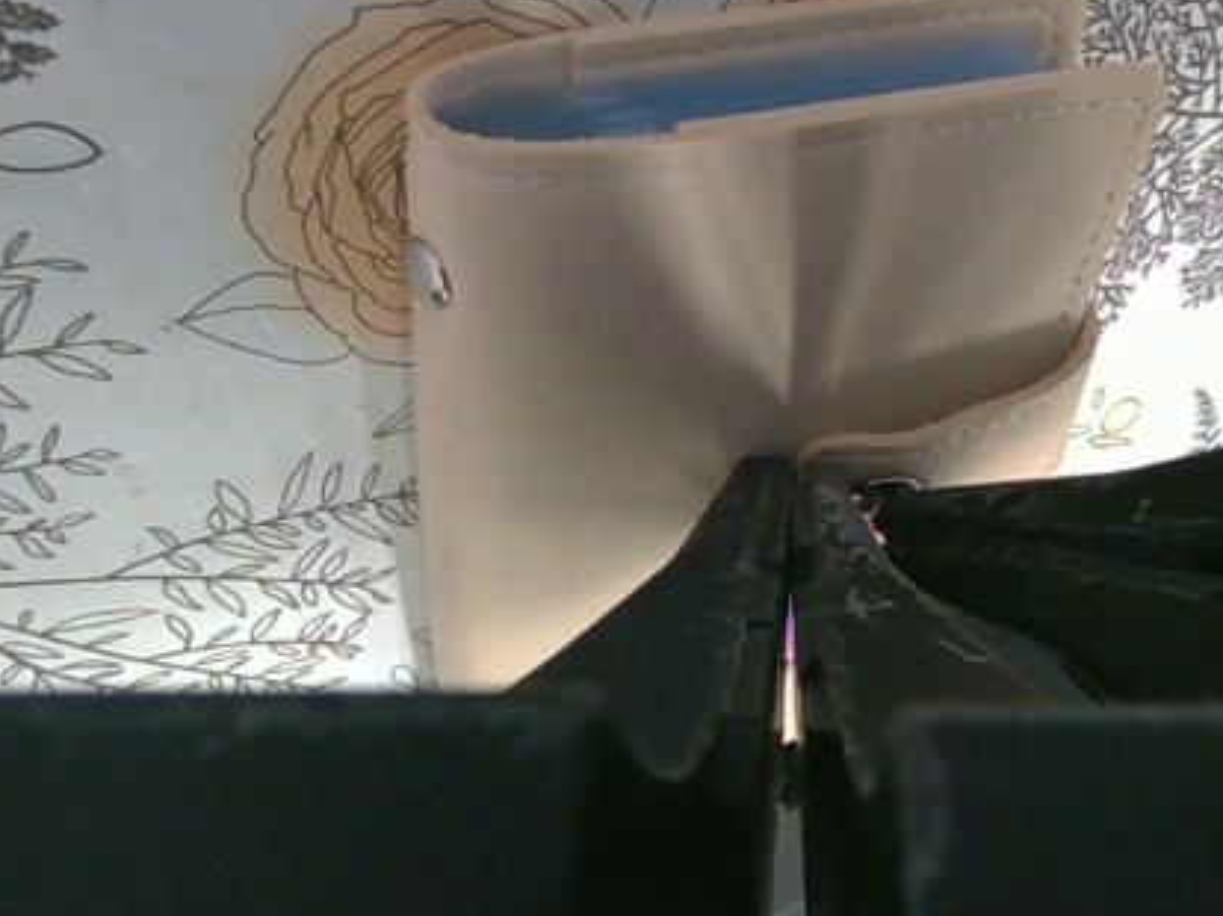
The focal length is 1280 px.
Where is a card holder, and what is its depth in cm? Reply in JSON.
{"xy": [766, 208], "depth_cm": 12.1}
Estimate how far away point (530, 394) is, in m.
0.13
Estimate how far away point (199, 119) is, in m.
0.10
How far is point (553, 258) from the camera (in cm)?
11.6
